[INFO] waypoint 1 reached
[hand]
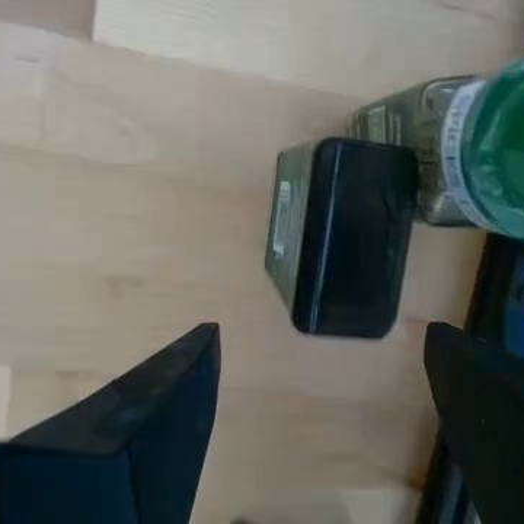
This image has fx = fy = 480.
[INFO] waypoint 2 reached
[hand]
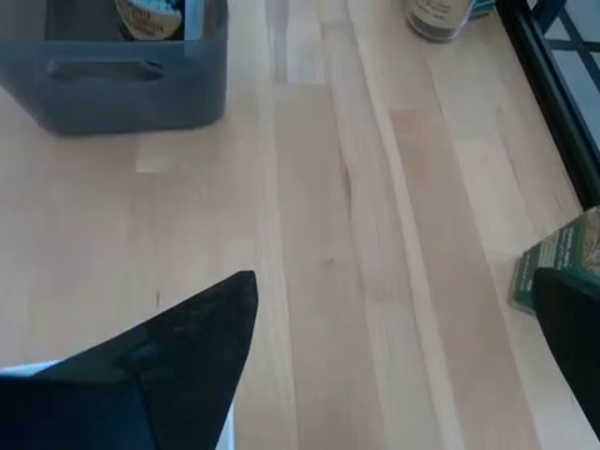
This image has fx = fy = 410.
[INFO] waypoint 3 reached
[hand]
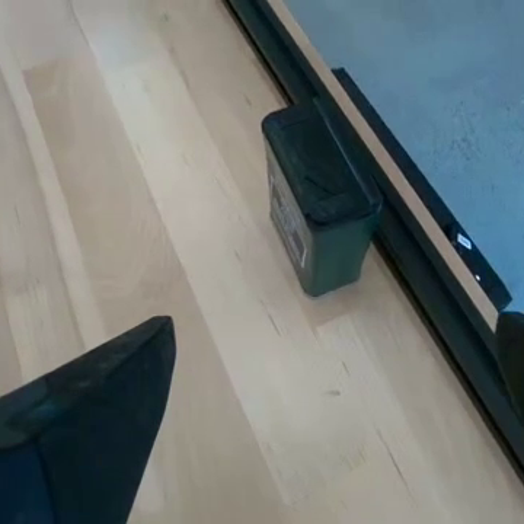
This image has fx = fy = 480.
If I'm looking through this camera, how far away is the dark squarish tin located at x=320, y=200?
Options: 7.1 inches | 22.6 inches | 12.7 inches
7.1 inches
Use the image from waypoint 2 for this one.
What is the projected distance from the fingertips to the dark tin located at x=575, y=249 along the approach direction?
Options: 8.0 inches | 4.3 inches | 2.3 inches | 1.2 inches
4.3 inches
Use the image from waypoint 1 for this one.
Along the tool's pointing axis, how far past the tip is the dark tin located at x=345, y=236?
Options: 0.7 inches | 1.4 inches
1.4 inches
